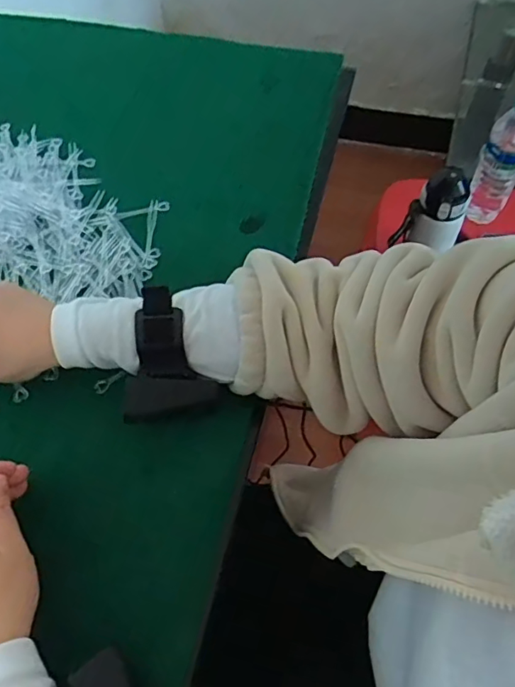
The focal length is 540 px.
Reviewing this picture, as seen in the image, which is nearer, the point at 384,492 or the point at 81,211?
the point at 384,492

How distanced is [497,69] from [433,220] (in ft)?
2.196

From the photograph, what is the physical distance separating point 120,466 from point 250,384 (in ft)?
0.548

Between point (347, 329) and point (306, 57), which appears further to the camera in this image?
point (306, 57)

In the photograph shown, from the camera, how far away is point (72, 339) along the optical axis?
39.6 centimetres

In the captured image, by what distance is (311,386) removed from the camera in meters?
0.403

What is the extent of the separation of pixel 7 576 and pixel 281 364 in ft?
0.742

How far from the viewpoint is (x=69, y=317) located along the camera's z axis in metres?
0.404

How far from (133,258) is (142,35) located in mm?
383

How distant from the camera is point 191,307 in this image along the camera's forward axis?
409mm

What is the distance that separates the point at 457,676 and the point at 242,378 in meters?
0.233

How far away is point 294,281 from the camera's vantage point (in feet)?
1.323

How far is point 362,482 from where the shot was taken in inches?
15.12

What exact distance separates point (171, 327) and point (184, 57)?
0.511 metres

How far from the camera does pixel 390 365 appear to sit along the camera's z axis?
34.9 centimetres

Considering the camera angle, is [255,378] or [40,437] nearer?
[255,378]

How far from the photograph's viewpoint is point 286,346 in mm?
391

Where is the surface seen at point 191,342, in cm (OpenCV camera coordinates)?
(-4.9, -0.1, 40.6)

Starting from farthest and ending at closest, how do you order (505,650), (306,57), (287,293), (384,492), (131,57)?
(131,57), (306,57), (287,293), (384,492), (505,650)

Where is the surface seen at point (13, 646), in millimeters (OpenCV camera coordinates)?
(-141, 176, 303)

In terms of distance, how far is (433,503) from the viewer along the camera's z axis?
0.306 meters

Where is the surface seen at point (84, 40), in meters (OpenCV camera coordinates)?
(-0.233, -0.407, 0.755)

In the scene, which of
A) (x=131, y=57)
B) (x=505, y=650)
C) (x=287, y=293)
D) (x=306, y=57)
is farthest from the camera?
(x=131, y=57)
